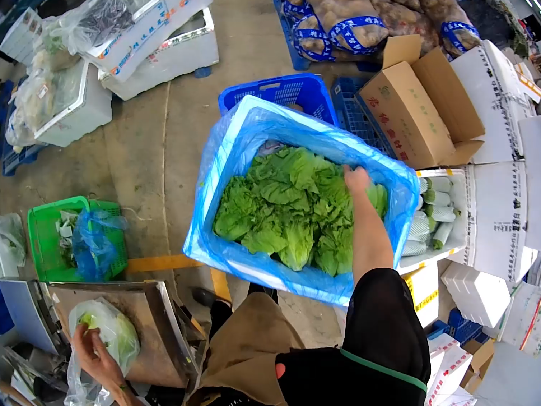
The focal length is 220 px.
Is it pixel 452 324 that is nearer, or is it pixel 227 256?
pixel 227 256

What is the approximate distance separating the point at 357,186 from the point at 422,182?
0.611m

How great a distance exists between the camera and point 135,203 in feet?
3.766

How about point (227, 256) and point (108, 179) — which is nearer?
point (227, 256)

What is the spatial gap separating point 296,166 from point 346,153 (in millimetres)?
156

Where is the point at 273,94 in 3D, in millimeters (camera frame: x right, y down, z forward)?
(11, -522, 979)

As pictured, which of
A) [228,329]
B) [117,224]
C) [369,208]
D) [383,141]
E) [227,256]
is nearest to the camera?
[369,208]

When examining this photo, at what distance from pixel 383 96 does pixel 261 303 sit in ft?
3.446

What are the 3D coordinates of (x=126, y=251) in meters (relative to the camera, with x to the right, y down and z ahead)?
(-0.893, 0.293, 1.129)

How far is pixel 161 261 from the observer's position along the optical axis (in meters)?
1.167

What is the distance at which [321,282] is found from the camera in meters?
0.599

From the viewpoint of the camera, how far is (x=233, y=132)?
1.741 feet

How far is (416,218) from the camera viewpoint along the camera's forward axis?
35.07 inches

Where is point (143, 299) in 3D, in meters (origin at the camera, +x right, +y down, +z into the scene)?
(-0.410, 0.305, 0.575)

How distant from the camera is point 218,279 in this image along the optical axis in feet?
4.020

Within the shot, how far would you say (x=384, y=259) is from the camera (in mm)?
350

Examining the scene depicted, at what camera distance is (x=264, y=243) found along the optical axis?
0.667 meters

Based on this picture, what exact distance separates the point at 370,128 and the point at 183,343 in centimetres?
141.9

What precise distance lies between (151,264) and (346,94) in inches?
59.88

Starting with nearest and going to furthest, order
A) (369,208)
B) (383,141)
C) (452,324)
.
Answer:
(369,208) → (383,141) → (452,324)

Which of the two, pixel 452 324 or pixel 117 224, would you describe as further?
pixel 452 324

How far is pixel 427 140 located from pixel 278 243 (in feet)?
2.691

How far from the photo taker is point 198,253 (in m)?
0.518
